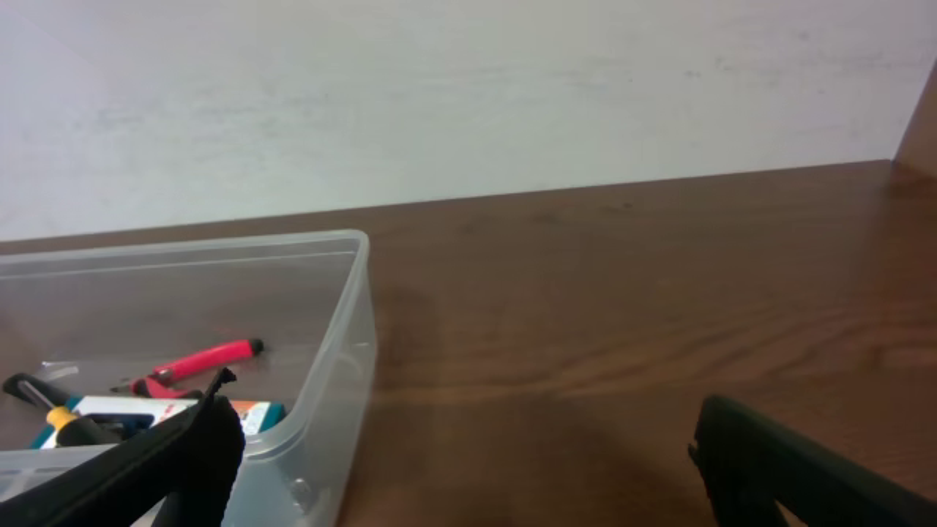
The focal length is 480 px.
Must the end effector translate rightward to align with the screwdriver at 79,432?
No.

Advance the TCP 5 cm along its approach direction: would it remain short of the screwdriver at 79,432?
Yes.

